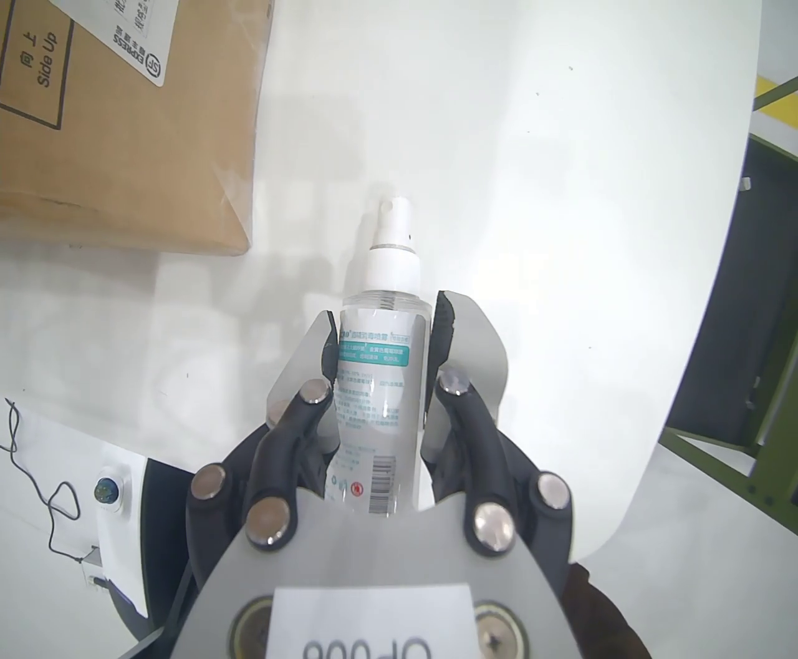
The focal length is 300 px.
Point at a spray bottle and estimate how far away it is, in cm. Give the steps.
Location: (383, 342)
Endpoints: (339, 351), (426, 359)
Size in pixels = √((426 - 339)² + (359 - 351)²) = 87 px
Actual size ≈ 3.4 cm
Depth = focal length × actual size / size in pixels = 300 × 3.4 / 87 = 11.7 cm
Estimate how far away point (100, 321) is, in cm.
22.1
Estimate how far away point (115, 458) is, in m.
0.232
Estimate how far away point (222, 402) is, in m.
0.218
